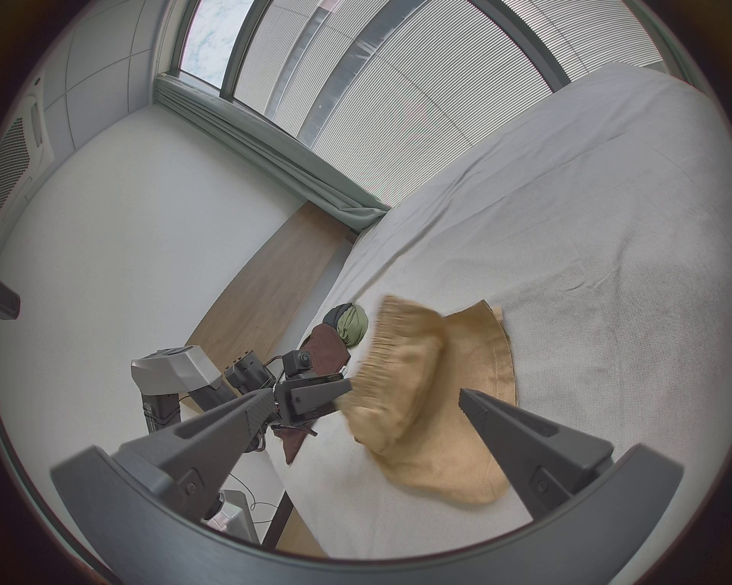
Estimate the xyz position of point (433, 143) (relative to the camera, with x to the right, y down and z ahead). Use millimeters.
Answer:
(387, -844, 917)

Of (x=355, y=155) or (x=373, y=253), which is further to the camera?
(x=355, y=155)

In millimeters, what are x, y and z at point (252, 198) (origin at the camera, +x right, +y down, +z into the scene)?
(-763, -644, 1147)

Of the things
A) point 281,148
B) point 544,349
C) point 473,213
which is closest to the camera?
point 544,349

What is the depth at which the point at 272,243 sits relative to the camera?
113.1cm

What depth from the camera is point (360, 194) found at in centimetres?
123.9

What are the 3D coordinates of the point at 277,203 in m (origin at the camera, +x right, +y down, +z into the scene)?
(-0.612, -0.634, 1.247)

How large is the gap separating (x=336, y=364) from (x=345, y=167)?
1.223 metres

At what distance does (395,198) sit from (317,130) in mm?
694

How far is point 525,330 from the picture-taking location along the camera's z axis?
0.204 meters

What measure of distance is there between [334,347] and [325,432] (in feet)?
0.791

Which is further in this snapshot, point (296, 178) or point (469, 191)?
point (296, 178)

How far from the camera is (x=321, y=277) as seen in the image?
1.244 meters

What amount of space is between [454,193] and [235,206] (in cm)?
125.1

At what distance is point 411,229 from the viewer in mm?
725

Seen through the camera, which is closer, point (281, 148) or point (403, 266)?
point (403, 266)

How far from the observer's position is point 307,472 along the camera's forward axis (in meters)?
0.343

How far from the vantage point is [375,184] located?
3.995 ft

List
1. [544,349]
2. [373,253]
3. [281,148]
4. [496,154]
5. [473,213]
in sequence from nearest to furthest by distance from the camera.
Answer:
1. [544,349]
2. [473,213]
3. [496,154]
4. [373,253]
5. [281,148]

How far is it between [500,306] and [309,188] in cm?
136.2

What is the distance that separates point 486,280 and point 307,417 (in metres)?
0.332

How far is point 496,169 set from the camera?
0.470 meters

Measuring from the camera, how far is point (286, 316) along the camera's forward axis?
40.82 inches
